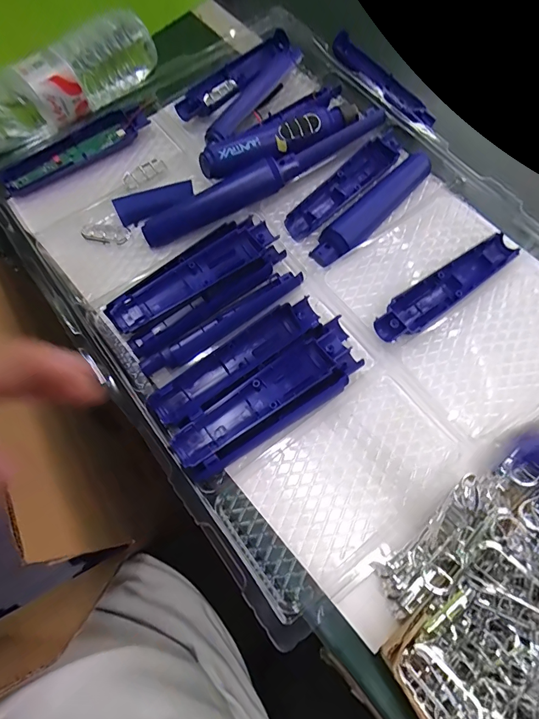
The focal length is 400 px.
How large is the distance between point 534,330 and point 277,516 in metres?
0.289

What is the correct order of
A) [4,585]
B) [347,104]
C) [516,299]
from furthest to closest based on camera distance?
[347,104], [516,299], [4,585]

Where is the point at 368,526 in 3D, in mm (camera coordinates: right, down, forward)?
(80, 135, 326)

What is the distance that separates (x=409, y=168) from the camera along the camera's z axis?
0.431 metres

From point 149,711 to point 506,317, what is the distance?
0.435m

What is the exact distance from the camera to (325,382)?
33.5 centimetres

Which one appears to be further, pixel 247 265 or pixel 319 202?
pixel 319 202

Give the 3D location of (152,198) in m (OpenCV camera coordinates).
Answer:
(-0.121, -0.166, 0.416)

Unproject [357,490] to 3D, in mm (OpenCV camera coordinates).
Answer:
(73, 109, 336)

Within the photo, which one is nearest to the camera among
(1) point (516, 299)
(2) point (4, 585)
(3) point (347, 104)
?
(2) point (4, 585)

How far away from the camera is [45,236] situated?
1.323 feet

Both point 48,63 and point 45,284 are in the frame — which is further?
point 48,63

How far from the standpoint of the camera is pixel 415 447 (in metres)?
0.345

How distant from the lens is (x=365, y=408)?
0.359 metres

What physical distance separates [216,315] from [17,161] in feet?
0.914

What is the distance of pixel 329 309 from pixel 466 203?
0.192 m

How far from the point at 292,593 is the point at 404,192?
396mm

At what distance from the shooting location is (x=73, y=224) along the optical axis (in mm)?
416

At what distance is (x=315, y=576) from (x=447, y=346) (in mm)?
230

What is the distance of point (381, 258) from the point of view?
0.403m

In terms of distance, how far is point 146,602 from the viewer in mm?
401

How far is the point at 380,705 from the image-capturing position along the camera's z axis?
289 mm

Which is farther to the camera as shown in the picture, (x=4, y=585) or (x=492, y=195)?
(x=492, y=195)
